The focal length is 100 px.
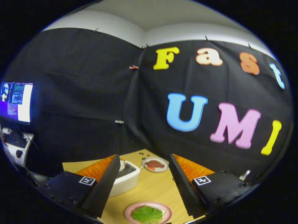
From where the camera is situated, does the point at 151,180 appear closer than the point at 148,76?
Yes

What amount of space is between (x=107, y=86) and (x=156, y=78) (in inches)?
20.13

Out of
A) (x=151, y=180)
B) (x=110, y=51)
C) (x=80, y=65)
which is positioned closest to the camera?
(x=151, y=180)

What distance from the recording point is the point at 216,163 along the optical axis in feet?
1.741

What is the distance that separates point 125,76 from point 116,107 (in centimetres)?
42.2

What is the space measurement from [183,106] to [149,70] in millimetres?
636

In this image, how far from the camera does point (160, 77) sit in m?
0.980

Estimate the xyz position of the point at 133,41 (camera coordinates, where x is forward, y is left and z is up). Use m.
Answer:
(1.092, 0.208, 1.150)

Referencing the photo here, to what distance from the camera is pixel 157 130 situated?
0.929m

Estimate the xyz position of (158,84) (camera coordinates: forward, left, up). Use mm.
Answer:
(990, -96, 322)

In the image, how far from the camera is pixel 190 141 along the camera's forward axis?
70.8 cm

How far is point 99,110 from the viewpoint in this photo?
3.024 feet

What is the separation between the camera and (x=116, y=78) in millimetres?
1019

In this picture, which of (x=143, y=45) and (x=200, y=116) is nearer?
(x=200, y=116)

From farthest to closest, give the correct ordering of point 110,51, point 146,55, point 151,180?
point 146,55, point 110,51, point 151,180

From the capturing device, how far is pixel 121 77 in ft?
3.500

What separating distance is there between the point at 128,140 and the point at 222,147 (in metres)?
0.984

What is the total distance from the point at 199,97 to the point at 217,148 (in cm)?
45.5

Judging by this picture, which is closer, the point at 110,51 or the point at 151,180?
the point at 151,180

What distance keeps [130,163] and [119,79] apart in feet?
3.170

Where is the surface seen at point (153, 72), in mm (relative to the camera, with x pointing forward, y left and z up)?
(1056, -48, 506)

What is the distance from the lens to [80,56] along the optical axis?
2.144 feet

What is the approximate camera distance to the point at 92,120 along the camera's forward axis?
873 millimetres
